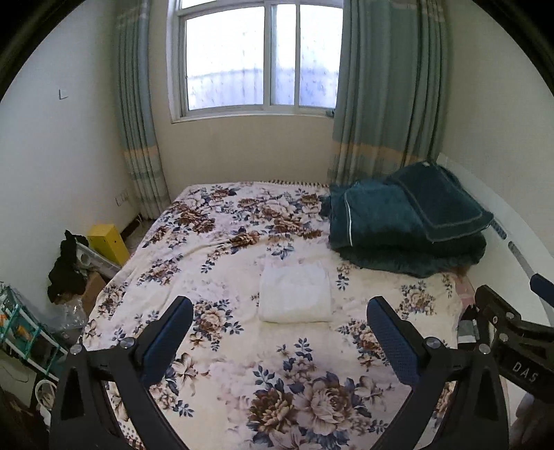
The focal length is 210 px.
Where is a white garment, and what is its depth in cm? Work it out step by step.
Pixel: (294, 293)
Endpoints: (259, 294), (330, 291)
Span in the image = sqrt((330 - 259)^2 + (294 - 291)^2) = 71 px
True span ≈ 25.6 cm
Depth = focal length * true span / span in the image = 210 * 25.6 / 71 = 75.7 cm
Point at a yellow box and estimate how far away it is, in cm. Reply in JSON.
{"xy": [107, 244], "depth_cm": 126.3}
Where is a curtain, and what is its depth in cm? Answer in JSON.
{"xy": [384, 90], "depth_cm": 106.5}
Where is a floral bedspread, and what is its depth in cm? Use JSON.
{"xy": [222, 263], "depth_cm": 89.9}
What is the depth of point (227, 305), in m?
0.738
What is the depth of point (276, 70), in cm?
125.5
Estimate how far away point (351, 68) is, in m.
0.989
